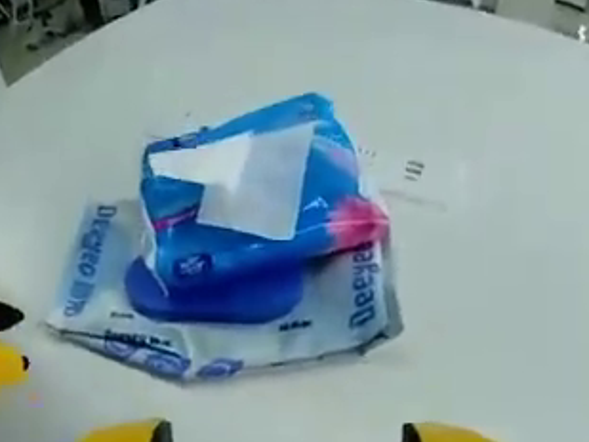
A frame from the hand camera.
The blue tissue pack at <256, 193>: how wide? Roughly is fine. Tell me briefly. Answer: It measures about 0.09 meters.
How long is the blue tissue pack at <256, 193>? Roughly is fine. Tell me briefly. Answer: I'd say 0.12 meters.
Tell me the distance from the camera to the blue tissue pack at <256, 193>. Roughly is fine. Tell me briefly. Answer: About 0.21 meters from the camera.
